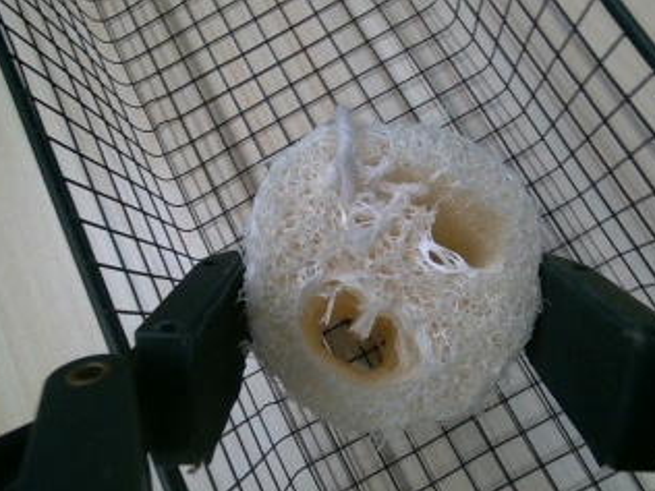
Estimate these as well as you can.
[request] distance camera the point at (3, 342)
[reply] 20.1 cm
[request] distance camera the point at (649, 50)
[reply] 10.5 cm
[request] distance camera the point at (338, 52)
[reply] 20.0 cm
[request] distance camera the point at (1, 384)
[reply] 19.7 cm
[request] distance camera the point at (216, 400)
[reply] 7.6 cm
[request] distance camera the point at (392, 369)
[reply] 7.3 cm
